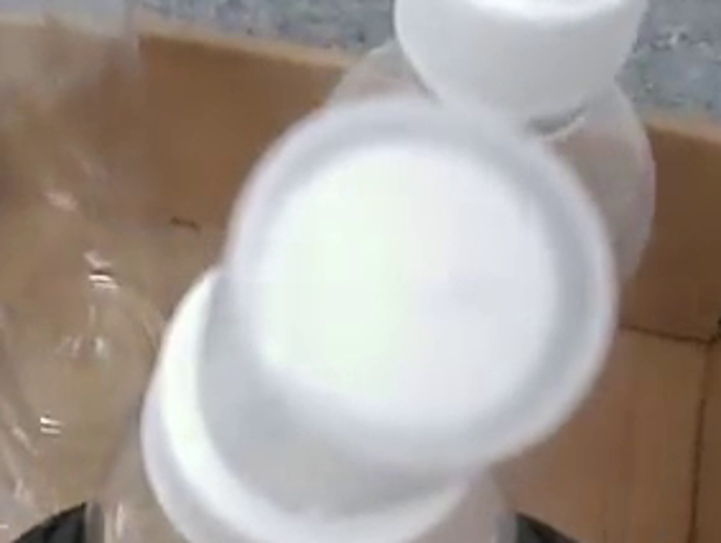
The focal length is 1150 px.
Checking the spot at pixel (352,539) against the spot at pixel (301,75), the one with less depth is the spot at pixel (352,539).
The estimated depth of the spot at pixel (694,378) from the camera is 22.4cm.
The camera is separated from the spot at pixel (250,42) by 19.6cm.
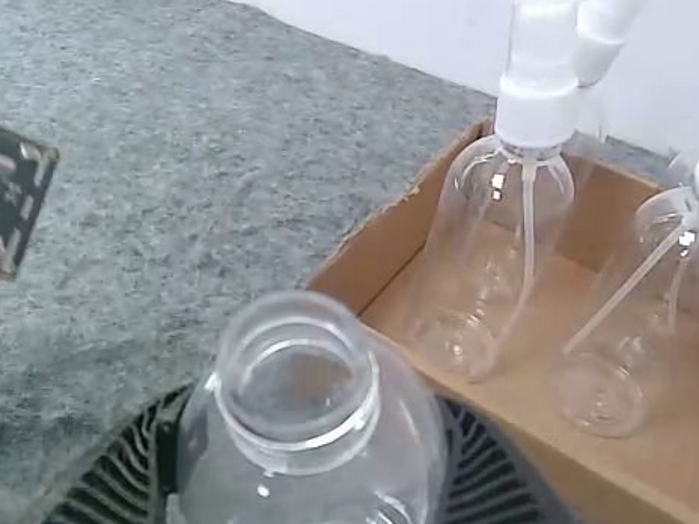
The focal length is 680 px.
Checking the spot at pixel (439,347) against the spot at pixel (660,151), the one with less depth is the spot at pixel (439,347).
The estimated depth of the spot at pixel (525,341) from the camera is 29.8cm.
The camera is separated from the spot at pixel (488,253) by 24.3cm.
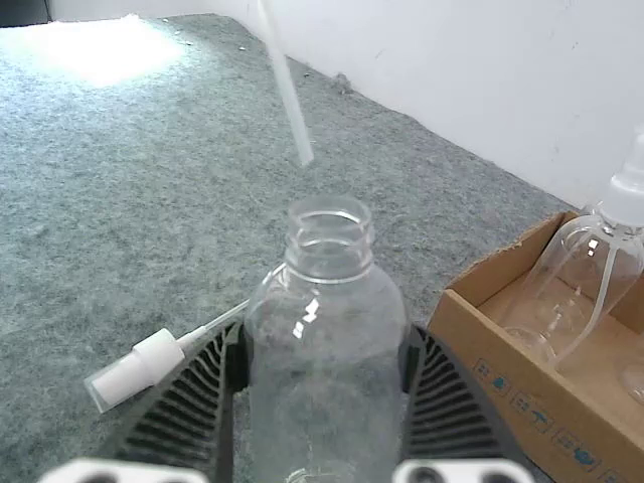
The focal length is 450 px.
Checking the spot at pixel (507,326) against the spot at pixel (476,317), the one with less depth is the spot at pixel (476,317).
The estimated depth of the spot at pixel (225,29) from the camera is 66.2cm.
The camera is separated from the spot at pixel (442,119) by 51.3cm.
